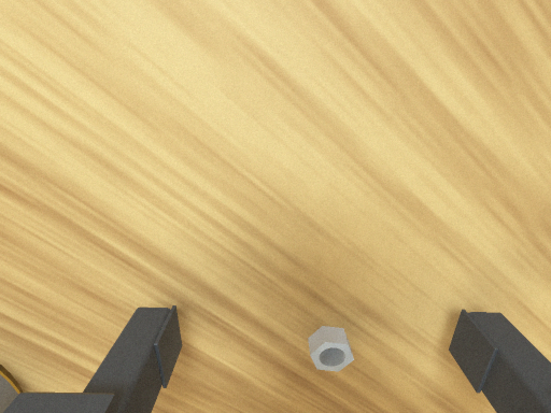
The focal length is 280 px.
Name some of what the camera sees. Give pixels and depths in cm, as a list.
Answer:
- nut (333, 355): 12.2 cm

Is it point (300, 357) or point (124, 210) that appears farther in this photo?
point (300, 357)

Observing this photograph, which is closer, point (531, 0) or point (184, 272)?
point (531, 0)

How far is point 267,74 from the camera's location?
0.082 meters

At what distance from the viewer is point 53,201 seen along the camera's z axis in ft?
0.322

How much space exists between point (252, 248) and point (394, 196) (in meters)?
0.054

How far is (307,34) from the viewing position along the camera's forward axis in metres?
0.078

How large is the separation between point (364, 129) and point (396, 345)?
0.097 meters

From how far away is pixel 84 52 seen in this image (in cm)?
8.0

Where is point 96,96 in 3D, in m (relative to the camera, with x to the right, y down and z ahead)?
(-0.054, -0.033, 0.084)

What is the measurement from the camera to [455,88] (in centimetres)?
8.3

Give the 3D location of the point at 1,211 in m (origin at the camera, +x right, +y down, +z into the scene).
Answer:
(-0.097, 0.002, 0.100)

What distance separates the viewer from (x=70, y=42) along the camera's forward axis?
0.259 ft

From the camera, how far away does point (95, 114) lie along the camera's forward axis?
87 millimetres

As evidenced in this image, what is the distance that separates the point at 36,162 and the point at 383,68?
0.113 m

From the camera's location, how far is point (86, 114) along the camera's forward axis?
0.284 feet

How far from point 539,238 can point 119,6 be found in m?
0.155
